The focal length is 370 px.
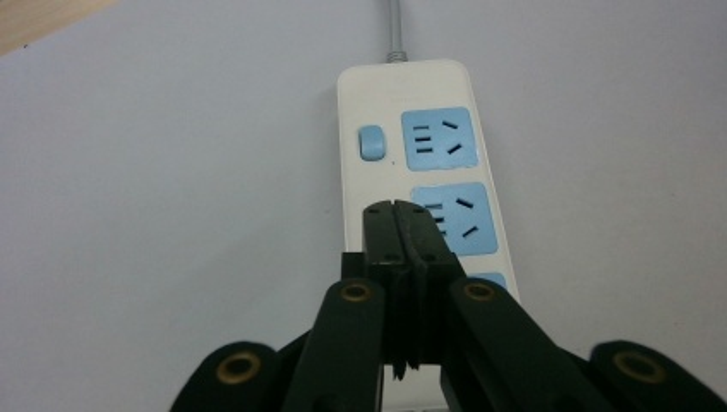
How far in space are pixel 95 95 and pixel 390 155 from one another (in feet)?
0.663

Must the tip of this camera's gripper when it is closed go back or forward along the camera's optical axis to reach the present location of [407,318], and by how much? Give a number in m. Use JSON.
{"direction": "back", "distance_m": 0.032}

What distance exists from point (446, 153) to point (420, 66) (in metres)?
0.056

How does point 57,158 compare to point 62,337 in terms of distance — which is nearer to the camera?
point 62,337

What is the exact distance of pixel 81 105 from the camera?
0.237 metres

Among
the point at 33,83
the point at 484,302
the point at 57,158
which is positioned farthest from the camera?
the point at 33,83

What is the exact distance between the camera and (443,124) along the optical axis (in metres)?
0.185

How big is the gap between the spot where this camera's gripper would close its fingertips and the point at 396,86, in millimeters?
109

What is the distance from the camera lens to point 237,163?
0.706 feet

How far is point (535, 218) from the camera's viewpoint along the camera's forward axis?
0.640ft

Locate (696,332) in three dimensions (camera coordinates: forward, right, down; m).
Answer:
(0.171, 0.155, 0.059)

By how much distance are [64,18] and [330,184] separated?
24.9cm

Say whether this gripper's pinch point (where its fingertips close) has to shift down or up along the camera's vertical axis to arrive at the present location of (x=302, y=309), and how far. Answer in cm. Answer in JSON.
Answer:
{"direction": "down", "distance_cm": 4.4}

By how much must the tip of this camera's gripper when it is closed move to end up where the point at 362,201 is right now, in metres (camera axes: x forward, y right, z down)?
(0.059, -0.010, -0.008)

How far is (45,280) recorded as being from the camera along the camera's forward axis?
0.629 ft

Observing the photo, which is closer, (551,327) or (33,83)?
(551,327)

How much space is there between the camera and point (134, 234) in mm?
200

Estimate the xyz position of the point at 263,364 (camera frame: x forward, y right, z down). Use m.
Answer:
(0.057, -0.015, 0.024)

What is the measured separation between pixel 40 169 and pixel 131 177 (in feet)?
0.189

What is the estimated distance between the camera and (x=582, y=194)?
0.200 meters

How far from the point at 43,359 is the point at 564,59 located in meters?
0.336

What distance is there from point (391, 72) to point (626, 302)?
16.4 cm

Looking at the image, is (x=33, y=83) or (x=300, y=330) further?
(x=33, y=83)

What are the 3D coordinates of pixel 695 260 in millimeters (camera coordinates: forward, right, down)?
(184, 167, 27)

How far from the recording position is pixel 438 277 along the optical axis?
0.260 feet

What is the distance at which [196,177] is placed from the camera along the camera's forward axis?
21.3cm

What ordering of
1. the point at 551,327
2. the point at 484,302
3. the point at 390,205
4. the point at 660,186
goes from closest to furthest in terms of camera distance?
1. the point at 484,302
2. the point at 390,205
3. the point at 551,327
4. the point at 660,186
